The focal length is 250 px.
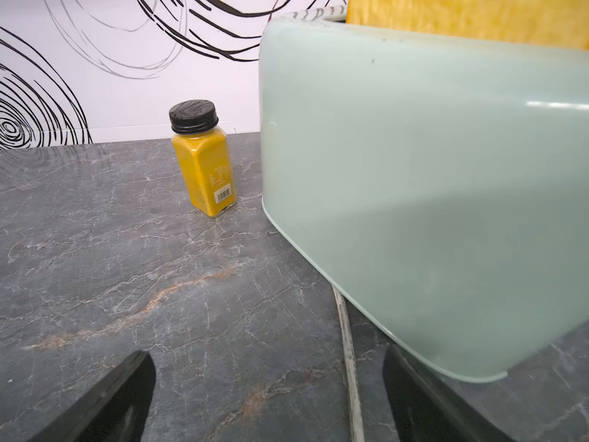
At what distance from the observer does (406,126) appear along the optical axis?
0.357ft

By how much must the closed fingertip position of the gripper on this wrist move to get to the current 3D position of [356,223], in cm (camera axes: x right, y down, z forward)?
(4.6, -4.9, 5.8)

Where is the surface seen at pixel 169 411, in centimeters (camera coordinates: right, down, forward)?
(-8.1, 11.5, 15.2)

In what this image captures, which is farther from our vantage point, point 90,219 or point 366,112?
point 90,219

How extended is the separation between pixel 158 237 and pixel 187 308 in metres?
0.093

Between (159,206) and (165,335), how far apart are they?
156mm

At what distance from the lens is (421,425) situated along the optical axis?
81 mm

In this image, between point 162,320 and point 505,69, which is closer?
point 505,69

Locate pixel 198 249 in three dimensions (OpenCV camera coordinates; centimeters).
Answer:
(-9.9, 2.7, 24.3)

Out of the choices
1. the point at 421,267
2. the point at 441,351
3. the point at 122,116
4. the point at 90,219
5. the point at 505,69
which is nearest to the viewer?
the point at 505,69

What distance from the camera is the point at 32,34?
0.333 metres

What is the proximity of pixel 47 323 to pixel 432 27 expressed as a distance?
319 millimetres

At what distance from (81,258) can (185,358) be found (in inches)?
6.36

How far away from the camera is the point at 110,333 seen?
0.183 m

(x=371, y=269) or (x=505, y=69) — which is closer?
(x=505, y=69)

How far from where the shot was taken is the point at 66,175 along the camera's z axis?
327mm

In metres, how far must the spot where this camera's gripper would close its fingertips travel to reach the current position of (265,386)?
0.089

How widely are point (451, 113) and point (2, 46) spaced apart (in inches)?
23.96

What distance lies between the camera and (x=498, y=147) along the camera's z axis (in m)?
0.091

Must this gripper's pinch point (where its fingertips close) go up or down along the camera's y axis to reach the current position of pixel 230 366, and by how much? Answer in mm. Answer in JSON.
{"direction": "down", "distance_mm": 46}

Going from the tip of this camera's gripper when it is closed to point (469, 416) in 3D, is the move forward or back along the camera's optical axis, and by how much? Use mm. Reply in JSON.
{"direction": "back", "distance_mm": 28}

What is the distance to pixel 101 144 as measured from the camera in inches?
15.42

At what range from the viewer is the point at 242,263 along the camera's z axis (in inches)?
9.17

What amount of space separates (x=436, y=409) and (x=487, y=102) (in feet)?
0.294

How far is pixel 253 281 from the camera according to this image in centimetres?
21.9

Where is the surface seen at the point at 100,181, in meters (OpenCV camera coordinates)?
(-0.275, -0.053, 0.321)

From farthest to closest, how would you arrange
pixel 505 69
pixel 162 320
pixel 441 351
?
pixel 162 320 → pixel 441 351 → pixel 505 69
